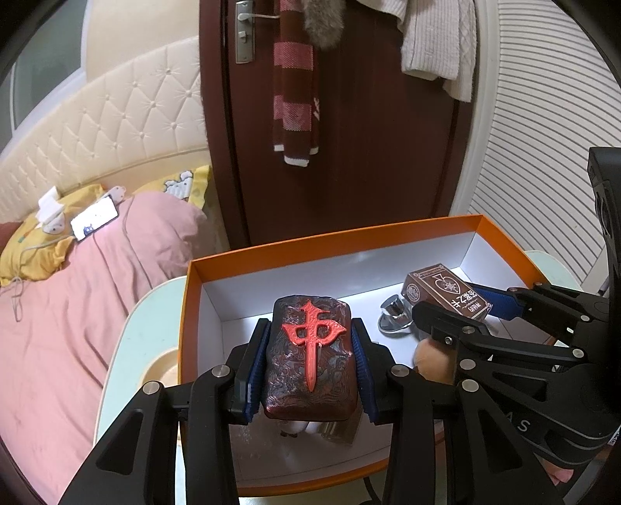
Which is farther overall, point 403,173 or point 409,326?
point 403,173

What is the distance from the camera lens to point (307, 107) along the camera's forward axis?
46.7 centimetres

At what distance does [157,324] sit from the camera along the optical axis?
0.177 meters

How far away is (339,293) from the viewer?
183 mm

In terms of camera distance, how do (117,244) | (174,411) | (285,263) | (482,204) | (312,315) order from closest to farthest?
(174,411), (312,315), (285,263), (117,244), (482,204)

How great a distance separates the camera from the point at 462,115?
523 millimetres

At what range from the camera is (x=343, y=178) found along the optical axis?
673 millimetres

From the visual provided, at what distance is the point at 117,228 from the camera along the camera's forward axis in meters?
0.425

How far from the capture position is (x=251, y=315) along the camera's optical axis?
0.572 ft

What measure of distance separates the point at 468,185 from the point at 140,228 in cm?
96.2

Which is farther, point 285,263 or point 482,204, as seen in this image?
point 482,204

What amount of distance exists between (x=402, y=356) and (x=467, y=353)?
0.073 metres

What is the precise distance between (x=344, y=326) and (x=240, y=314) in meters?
0.097

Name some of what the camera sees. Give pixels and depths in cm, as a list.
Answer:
- shiny metal cap (394, 317): 15.2 cm
- dark mahjong-style block (309, 357): 8.7 cm

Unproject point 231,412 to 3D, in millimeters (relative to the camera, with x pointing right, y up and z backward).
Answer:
(-24, -47, -61)

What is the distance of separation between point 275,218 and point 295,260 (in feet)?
2.036

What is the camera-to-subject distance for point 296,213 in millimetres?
742

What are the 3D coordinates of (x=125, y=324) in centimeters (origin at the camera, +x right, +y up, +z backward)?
(-17.7, -5.9, -17.3)
